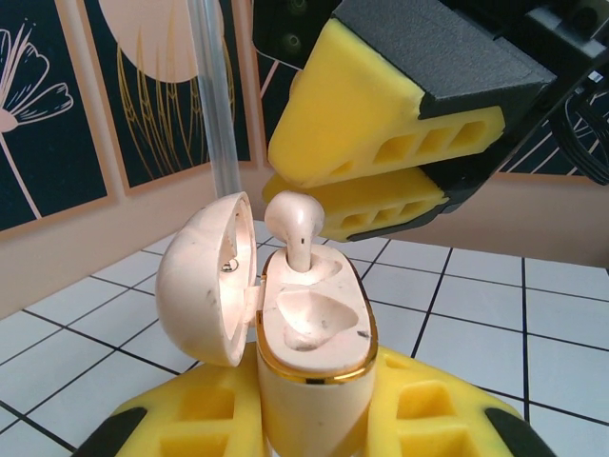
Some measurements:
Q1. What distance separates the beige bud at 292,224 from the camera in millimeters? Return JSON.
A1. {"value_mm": 86}

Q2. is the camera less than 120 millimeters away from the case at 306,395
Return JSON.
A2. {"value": true}

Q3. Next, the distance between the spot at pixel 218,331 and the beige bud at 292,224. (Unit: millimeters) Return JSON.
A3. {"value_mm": 32}

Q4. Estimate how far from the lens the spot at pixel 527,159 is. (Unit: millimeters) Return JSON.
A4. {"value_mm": 563}

